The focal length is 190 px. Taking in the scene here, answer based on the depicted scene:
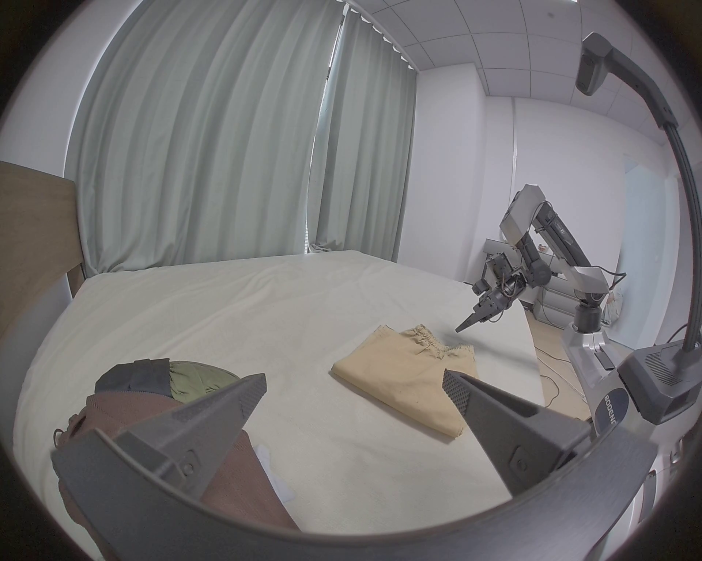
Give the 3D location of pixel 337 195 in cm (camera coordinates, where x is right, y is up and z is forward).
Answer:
(-11.0, 70.4, 147.8)

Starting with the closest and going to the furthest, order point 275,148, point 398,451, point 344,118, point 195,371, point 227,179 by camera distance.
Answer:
point 398,451 < point 195,371 < point 227,179 < point 275,148 < point 344,118

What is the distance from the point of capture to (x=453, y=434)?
21.5 centimetres

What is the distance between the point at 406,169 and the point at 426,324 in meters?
2.14

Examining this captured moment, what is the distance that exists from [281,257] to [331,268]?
1.260ft

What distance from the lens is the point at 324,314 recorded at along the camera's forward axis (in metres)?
0.56

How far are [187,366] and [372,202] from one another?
1.92 meters

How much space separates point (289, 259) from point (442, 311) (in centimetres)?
96.4

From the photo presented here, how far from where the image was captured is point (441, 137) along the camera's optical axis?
1.75 m

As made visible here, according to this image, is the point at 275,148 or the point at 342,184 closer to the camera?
the point at 275,148

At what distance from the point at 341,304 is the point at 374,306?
0.12m

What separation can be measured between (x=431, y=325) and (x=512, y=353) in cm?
27.3

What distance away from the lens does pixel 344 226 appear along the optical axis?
5.547 feet

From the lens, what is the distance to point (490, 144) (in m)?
1.89

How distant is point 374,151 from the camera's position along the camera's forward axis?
64.30 inches

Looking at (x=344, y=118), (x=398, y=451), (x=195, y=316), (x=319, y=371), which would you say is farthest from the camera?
(x=344, y=118)

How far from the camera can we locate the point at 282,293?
26.28 inches

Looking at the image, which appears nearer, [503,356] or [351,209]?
[503,356]

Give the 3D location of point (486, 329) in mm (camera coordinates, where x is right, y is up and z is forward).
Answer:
(476, -171, 564)

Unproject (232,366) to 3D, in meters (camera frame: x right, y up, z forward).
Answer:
(-0.227, -0.164, 0.308)

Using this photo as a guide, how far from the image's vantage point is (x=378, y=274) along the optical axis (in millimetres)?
1067

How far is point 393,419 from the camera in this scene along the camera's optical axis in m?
0.26
